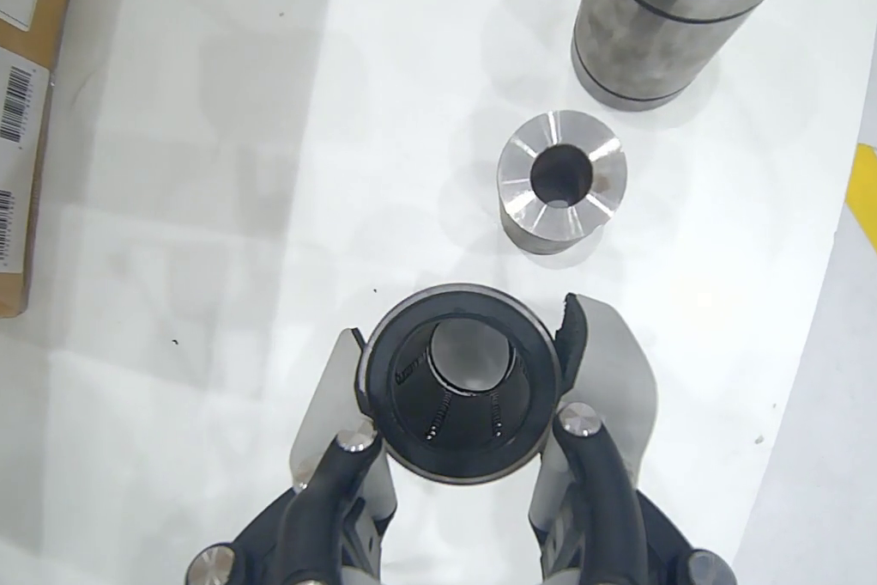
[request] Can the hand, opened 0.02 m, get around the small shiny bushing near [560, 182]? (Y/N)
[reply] N
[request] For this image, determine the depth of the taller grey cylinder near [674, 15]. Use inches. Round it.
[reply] roughly 4 in
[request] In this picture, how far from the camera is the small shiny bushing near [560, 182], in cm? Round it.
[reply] roughly 12 cm
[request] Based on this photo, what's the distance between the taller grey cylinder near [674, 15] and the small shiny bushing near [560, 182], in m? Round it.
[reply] roughly 0.05 m
